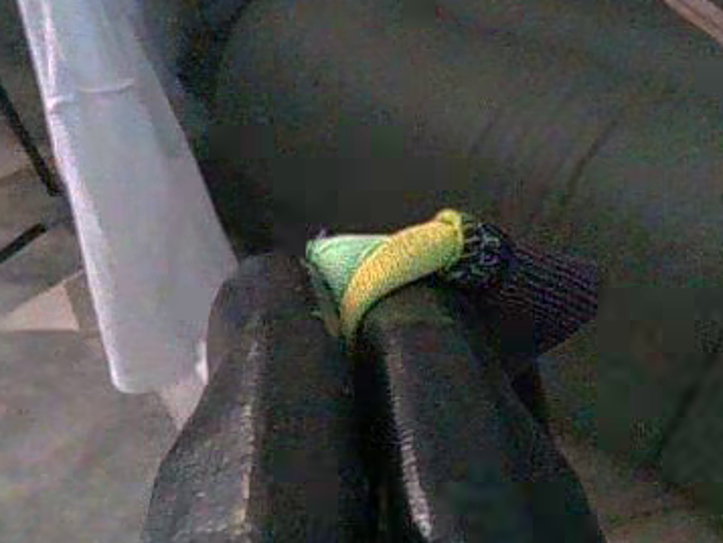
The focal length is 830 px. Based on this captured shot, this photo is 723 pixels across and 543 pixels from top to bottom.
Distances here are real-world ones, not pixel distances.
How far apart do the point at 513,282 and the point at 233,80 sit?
31.81 inches

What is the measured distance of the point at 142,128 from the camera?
579 millimetres

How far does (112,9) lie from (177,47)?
38.5 cm

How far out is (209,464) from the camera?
0.202 ft

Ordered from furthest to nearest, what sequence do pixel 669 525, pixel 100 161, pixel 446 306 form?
pixel 669 525, pixel 100 161, pixel 446 306

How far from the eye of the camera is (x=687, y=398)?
30.34 inches

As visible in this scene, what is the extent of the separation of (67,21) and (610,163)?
1.419ft

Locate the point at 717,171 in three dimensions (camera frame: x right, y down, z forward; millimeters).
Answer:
(281, -80, 680)

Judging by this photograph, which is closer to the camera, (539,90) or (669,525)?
(539,90)

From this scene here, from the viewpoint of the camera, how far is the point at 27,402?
1.02m

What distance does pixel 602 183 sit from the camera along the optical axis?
0.68 meters

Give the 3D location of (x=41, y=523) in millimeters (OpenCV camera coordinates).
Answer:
(-363, 286, 909)

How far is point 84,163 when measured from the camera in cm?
57.0

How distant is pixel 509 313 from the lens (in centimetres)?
8.9

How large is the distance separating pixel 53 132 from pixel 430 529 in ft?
1.85

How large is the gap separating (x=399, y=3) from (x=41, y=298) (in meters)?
0.67

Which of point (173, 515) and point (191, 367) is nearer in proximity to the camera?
point (173, 515)

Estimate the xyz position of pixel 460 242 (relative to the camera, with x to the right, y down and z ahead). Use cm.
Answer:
(1.0, -0.3, 8.4)

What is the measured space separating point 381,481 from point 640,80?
2.576 ft

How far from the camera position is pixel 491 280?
0.283 feet

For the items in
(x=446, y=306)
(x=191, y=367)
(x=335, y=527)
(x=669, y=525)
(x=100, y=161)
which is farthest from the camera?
(x=669, y=525)

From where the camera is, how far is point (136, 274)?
630 mm

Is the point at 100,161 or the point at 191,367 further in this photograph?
the point at 191,367
